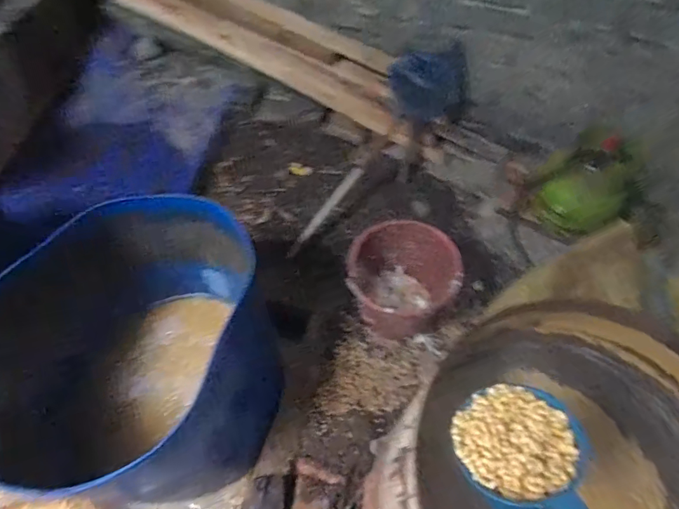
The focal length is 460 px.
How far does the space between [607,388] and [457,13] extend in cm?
111.8

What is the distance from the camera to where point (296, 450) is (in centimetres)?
122.8

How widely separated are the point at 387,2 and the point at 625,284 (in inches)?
46.80

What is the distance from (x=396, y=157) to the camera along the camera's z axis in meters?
1.742

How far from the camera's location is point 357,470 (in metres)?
1.144

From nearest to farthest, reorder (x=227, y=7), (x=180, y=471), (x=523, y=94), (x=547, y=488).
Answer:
(x=547, y=488), (x=180, y=471), (x=523, y=94), (x=227, y=7)

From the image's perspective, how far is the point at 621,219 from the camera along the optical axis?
1430 mm

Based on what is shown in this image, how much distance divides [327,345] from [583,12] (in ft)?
3.728

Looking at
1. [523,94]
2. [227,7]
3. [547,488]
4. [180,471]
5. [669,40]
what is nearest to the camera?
[547,488]

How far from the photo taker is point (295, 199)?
1.751m

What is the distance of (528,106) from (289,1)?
890 mm

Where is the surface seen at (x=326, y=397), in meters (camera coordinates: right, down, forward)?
(-0.038, 0.407, 1.315)

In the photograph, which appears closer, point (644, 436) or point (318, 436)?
point (644, 436)

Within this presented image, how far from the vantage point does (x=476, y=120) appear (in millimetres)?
1615

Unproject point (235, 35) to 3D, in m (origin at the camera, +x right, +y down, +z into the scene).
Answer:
(-0.390, -0.819, 1.732)

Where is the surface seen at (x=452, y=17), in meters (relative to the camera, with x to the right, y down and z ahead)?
(0.346, -0.727, 1.418)

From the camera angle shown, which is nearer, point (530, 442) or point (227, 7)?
point (530, 442)

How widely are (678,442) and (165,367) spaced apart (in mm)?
1232

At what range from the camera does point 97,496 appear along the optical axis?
119.8cm

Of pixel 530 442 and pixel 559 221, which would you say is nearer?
pixel 530 442

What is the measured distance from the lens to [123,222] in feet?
4.204

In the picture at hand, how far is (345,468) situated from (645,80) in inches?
51.16

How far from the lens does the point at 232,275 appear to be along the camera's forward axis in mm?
1377
